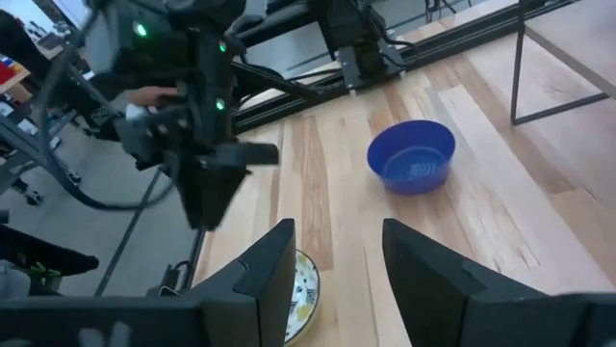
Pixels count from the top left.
From the camera's view, relative to the blue bowl seen at x=411, y=149, the white floral-patterned mini bowl seen at x=306, y=287 is on the left.
In this shot, the vertical image direction of the blue bowl seen at x=411, y=149 with respect to the white floral-patterned mini bowl seen at x=306, y=287 is up.
